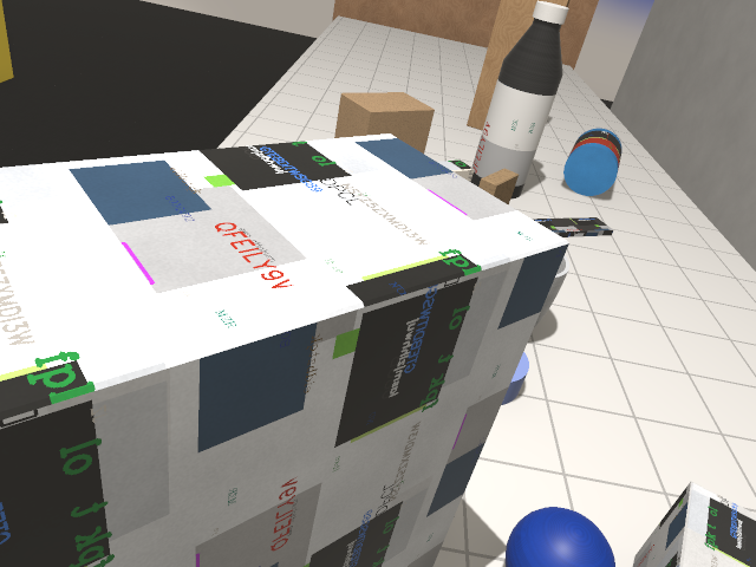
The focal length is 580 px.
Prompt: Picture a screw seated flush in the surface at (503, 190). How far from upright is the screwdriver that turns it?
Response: ~90 degrees

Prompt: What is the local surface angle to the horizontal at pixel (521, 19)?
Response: ~90 degrees

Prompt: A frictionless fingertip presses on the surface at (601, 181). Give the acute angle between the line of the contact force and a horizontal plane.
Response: ~0 degrees

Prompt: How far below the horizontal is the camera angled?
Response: ~33 degrees

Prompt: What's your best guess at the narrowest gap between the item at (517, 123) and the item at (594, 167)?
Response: ~2.2 inches

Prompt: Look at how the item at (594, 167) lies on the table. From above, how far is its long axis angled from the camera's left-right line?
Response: ~66 degrees

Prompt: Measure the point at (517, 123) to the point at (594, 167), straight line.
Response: ~5.2 inches

